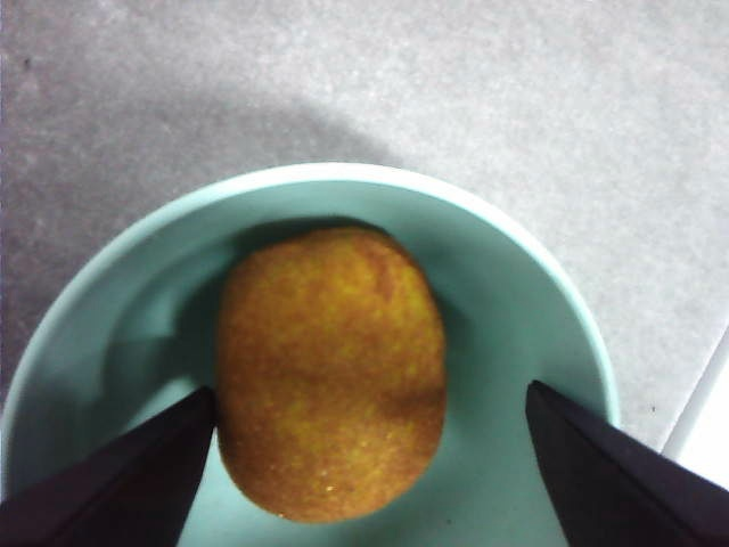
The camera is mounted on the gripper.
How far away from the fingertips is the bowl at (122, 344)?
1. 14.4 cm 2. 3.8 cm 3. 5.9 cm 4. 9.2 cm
3
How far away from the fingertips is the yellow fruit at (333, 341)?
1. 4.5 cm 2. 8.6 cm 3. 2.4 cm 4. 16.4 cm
3
